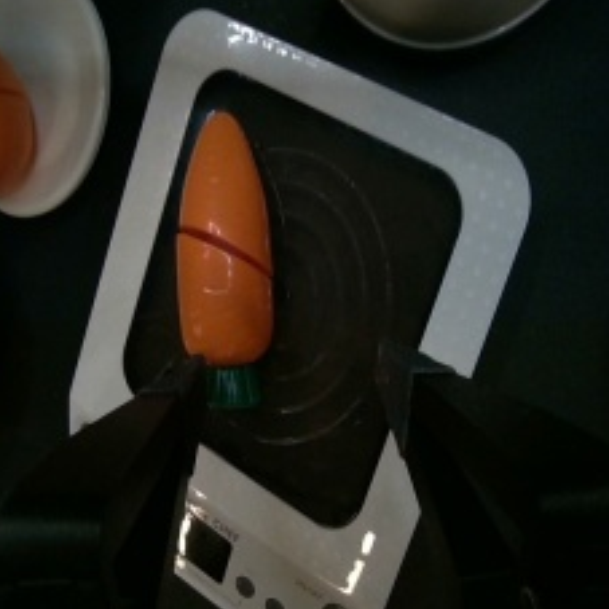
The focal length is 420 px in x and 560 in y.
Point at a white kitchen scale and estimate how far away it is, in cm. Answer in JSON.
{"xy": [438, 299], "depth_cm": 16.0}
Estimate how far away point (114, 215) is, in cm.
22.4
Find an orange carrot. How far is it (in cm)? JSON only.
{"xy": [224, 224], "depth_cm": 16.4}
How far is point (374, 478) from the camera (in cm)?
16.9
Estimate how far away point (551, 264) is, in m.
0.17
